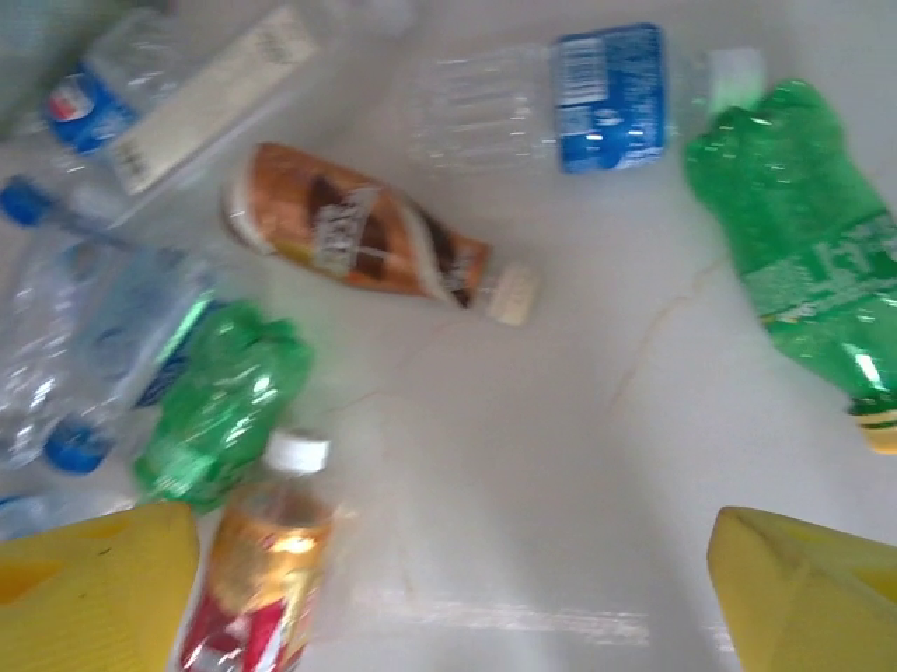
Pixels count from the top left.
If the robot's other arm moved the blue label near [608, 70] into line with this gripper, toward which side of the image would it move it? Return JSON. -> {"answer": "left"}
The green bottle near [250, 363] doesn't move. Which way, right or left, does the blue label near [608, 70] need to travel in the image to reach it? Return JSON. -> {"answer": "left"}
Would going 10 cm forward take the gripper's fingertips beyond the blue label near [608, 70]? Return JSON. -> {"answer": false}
With the green bottle near [250, 363] as the fixed target, is the blue label near [608, 70] moved down or up in the image? Return JSON. -> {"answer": "down"}
